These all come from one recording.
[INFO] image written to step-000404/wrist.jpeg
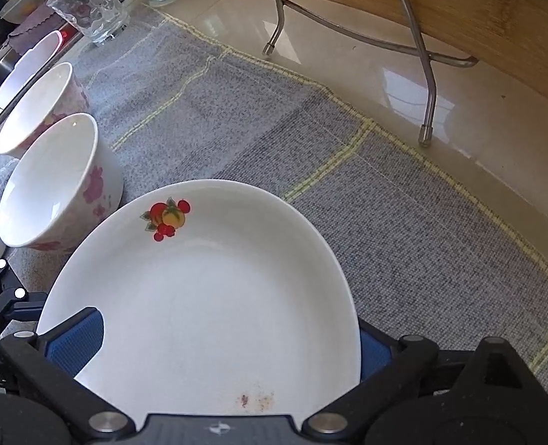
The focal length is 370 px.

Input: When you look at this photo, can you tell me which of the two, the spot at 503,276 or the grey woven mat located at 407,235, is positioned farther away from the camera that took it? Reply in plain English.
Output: Checking the spot at 503,276 against the grey woven mat located at 407,235, the farther from the camera turns out to be the grey woven mat located at 407,235.
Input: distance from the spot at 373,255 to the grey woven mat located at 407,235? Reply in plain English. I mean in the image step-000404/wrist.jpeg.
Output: The 3D distance between the spot at 373,255 and the grey woven mat located at 407,235 comes to 1.9 cm.
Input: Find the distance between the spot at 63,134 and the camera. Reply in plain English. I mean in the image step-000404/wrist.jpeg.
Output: Along the camera's viewing axis, the spot at 63,134 is 24.9 cm out.
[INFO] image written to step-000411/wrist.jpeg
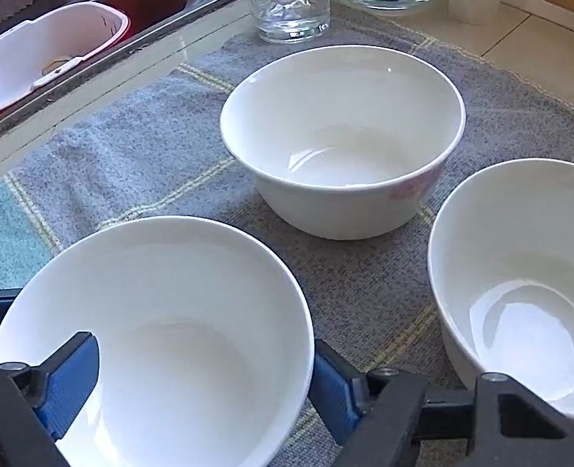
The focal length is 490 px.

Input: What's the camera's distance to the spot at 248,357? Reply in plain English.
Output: The camera is separated from the spot at 248,357 by 15.1 cm.
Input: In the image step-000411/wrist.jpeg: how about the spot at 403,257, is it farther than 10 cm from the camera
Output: Yes.
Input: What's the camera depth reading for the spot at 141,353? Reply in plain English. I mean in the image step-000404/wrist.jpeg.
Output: Along the camera's viewing axis, the spot at 141,353 is 15.4 cm out.
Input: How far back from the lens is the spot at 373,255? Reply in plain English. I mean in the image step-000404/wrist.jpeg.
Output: The depth at the spot at 373,255 is 17.1 cm.
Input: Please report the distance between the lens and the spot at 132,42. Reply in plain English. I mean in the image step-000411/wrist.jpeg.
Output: The depth at the spot at 132,42 is 40.1 cm.
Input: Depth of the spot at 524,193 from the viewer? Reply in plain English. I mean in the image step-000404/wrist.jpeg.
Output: The camera is separated from the spot at 524,193 by 15.6 cm.
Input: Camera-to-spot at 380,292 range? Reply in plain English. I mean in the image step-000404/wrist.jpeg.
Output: The spot at 380,292 is at a depth of 16.3 cm.
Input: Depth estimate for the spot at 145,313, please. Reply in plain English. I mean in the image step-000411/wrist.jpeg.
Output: Measured from the camera, the spot at 145,313 is 16.4 cm away.
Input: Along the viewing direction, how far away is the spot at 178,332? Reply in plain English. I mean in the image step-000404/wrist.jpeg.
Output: From where the picture was taken, the spot at 178,332 is about 15.7 cm away.
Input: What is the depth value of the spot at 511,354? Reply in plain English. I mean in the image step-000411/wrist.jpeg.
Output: The camera is separated from the spot at 511,354 by 18.3 cm.
